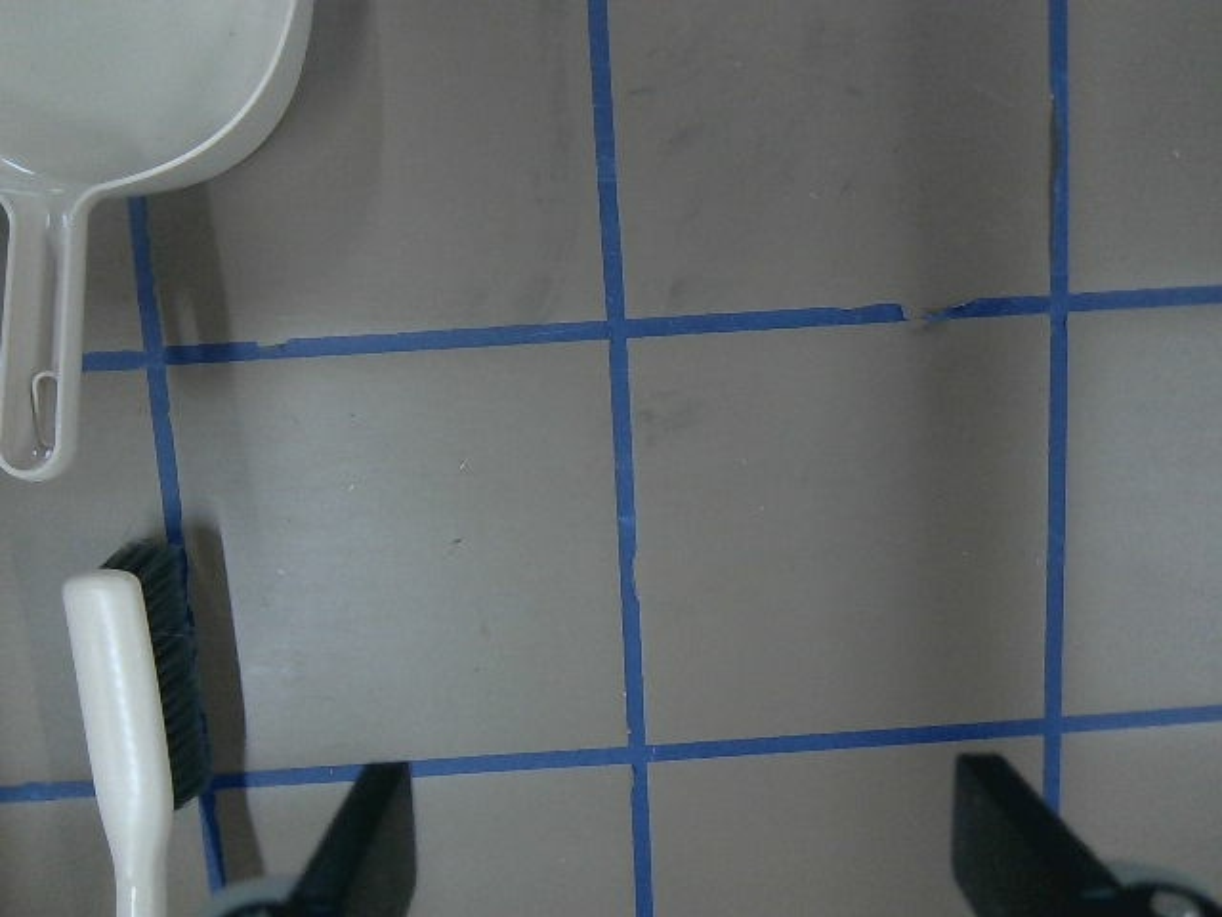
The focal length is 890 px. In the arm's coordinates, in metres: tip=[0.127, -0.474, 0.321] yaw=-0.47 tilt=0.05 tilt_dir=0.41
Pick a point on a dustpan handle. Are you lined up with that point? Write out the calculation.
Dustpan handle: pixel (44, 287)
Going straight down, the gripper lands at: (623, 527)
Error right in the picture ≈ -0.255 m
Error up in the picture ≈ 0.124 m
Picture right, in the arm's axes = (cos(yaw), sin(yaw)) = (cos(-0.47), sin(-0.47)) = (0.892, -0.453)
Picture up, in the arm's axes = (-sin(yaw), cos(yaw)) = (0.453, 0.892)
Move = error right × picture right + error up × picture up = -0.255 × (0.892, -0.453) + 0.124 × (0.453, 0.892) = (-0.171, 0.226) m
Goal = tip + move = (0.127, -0.474) + (-0.171, 0.226) = (-0.044, -0.248) m
Distance to move = √((-0.171)² + 0.226²) = 0.283 m
Lined up (within 0.02 m)? 0.283 ≥ 0.02, so no
